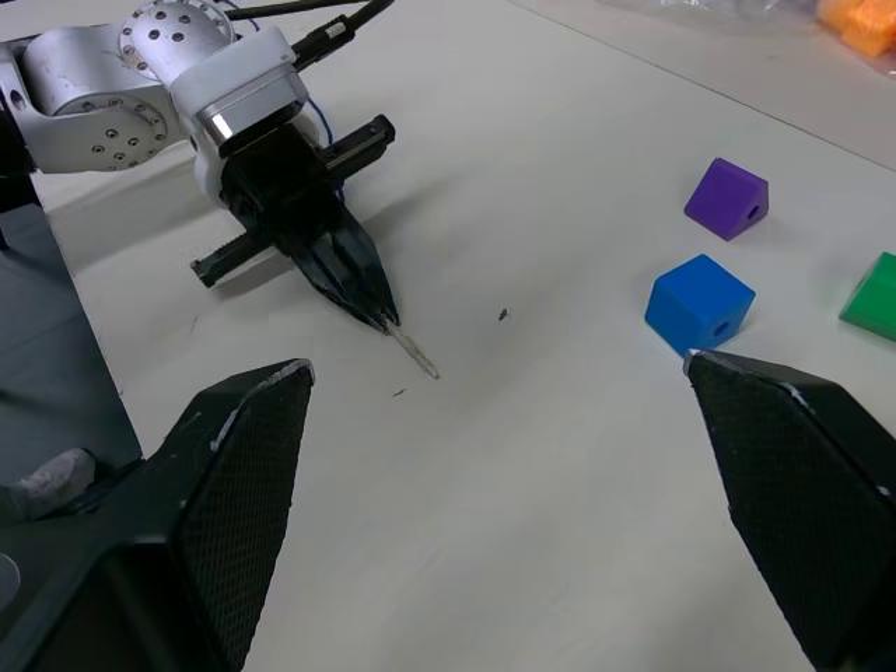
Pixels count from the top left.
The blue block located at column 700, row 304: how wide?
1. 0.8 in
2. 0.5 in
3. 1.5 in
3.

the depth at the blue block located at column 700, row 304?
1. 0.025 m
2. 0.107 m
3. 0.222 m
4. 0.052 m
3.

